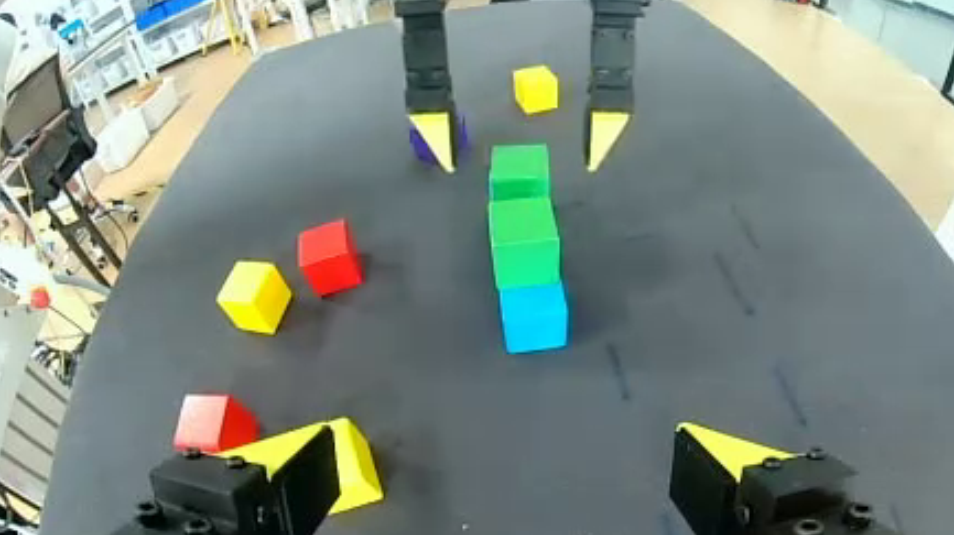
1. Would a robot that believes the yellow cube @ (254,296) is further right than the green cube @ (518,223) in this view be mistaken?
yes
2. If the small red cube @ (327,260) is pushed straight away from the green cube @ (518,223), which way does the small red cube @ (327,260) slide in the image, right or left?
left
